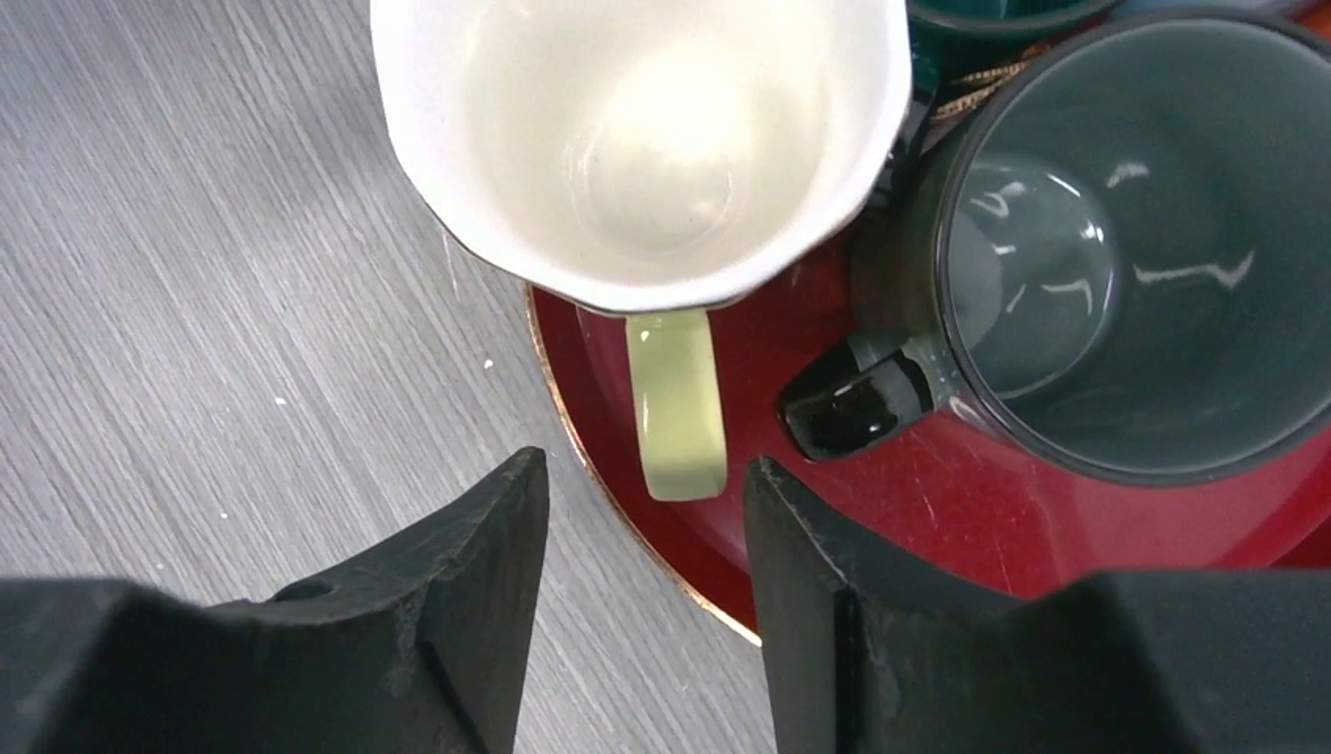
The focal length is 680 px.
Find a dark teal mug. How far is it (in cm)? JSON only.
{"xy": [1093, 267], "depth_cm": 20.4}
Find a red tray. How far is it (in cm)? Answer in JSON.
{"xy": [1019, 525], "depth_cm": 22.1}
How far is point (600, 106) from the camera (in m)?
0.142
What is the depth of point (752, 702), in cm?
23.3
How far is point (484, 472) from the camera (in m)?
0.229
